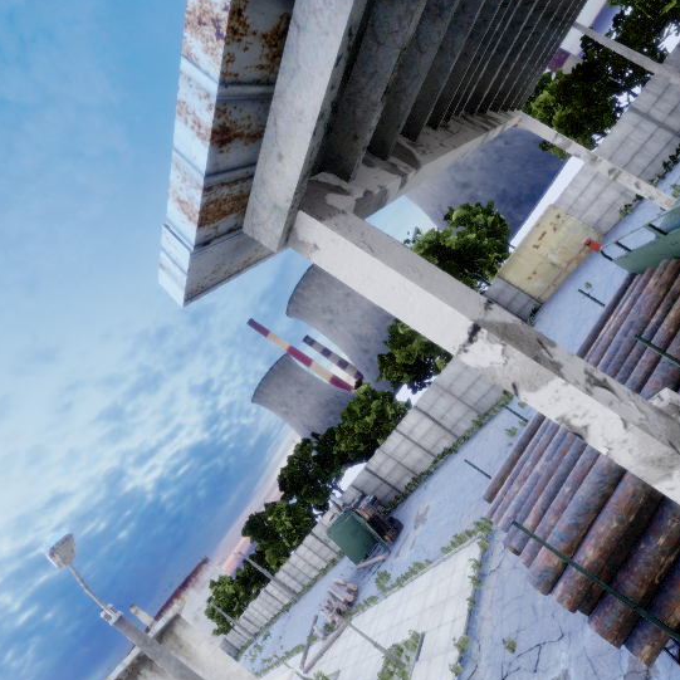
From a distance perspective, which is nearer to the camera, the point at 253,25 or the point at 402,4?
the point at 253,25

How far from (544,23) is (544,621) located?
46.2 feet

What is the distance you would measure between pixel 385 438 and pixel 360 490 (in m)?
6.64

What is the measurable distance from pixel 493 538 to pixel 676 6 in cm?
2767

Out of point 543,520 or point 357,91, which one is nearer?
point 357,91

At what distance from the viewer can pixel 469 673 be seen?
36.6 feet

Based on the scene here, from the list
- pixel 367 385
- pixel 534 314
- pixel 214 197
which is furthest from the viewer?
pixel 367 385

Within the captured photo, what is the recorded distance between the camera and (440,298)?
259cm

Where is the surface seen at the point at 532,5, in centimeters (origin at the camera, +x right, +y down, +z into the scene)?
(353, -612, 712)

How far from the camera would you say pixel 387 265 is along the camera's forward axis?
2632 millimetres

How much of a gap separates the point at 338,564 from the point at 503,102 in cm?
4019

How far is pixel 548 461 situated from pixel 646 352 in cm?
235

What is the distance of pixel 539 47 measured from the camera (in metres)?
9.97

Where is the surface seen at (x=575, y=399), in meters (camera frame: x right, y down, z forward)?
(1.49, 0.37, 2.48)

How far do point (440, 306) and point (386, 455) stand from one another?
29660mm

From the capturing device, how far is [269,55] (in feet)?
6.50

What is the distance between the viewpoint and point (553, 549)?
16.5 ft

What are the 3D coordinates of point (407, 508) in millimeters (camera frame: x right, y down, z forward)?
(4827, 11787, 28175)

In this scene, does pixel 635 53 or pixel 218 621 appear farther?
pixel 218 621

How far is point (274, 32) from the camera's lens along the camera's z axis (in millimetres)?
1913

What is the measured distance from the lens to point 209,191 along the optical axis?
221 centimetres

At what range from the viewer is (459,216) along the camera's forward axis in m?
42.5

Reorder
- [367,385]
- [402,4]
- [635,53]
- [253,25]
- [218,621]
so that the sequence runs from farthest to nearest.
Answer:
[218,621]
[367,385]
[635,53]
[402,4]
[253,25]
